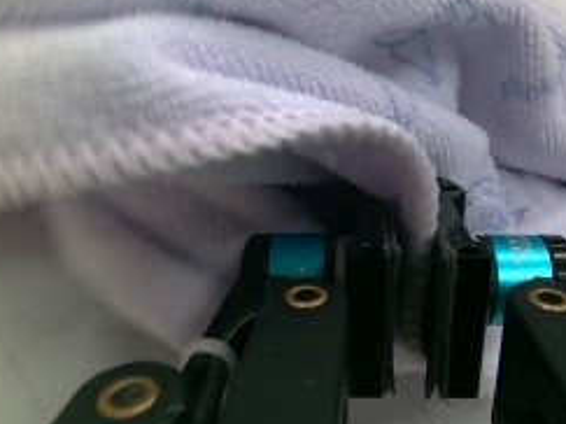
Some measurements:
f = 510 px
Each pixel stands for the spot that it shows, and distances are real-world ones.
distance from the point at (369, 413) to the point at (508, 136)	78 millimeters
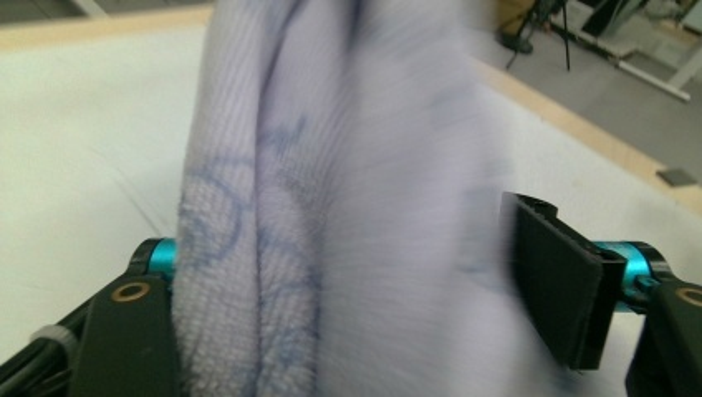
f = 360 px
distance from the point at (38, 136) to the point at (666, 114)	2905 millimeters
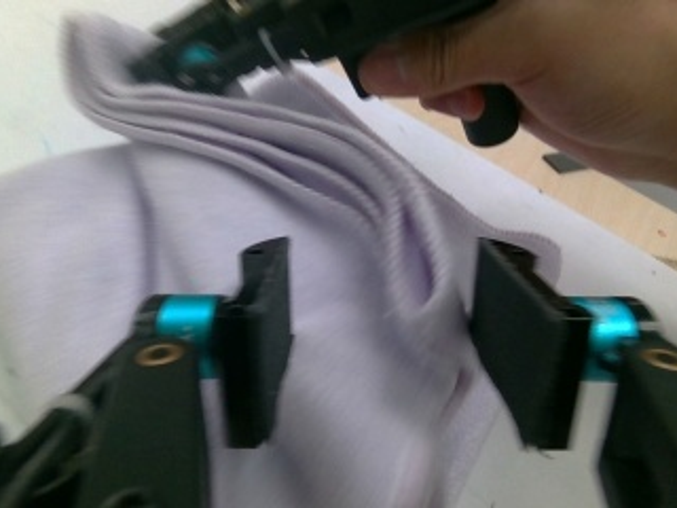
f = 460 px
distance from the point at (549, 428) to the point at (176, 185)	141 millimeters
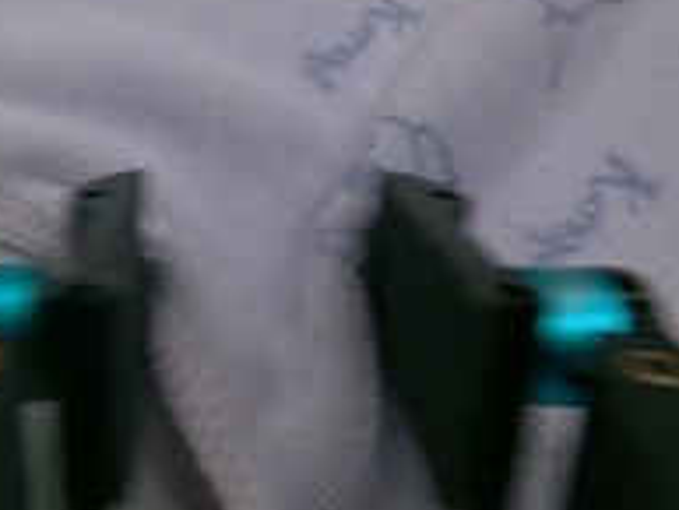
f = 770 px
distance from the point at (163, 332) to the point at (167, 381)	6 millimeters
